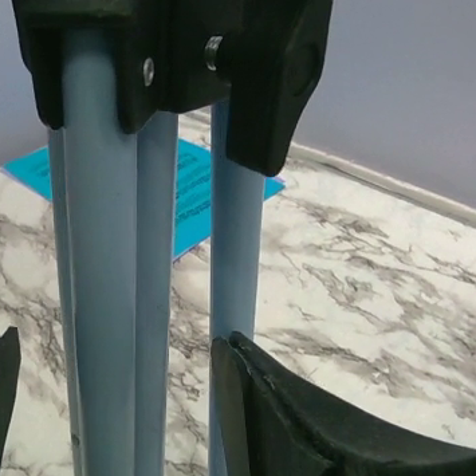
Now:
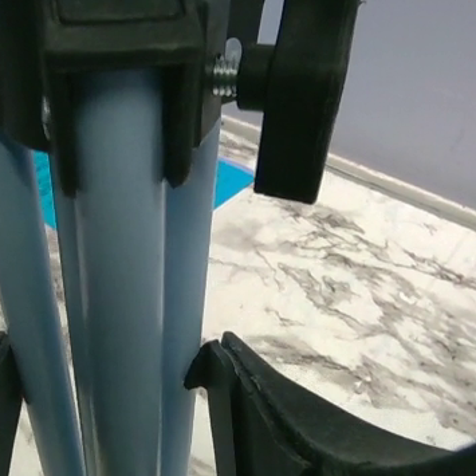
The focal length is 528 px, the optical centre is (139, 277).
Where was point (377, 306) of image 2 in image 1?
[398, 304]
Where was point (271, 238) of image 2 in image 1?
[297, 240]
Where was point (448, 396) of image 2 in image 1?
[465, 389]
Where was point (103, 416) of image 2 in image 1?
moved
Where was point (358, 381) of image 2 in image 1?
[376, 372]
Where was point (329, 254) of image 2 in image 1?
[352, 256]
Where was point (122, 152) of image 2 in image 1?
moved
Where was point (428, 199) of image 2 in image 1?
[454, 208]
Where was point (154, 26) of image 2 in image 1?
moved
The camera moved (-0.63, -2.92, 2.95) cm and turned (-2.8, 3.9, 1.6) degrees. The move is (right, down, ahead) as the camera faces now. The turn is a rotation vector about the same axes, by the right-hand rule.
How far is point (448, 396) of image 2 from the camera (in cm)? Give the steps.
In image 1: (465, 389)
Lens distortion: too large to triangulate
Depth ~ 38.4 cm
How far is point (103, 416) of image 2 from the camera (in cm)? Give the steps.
In image 1: it moved, so can't triangulate
Depth ~ 11.0 cm
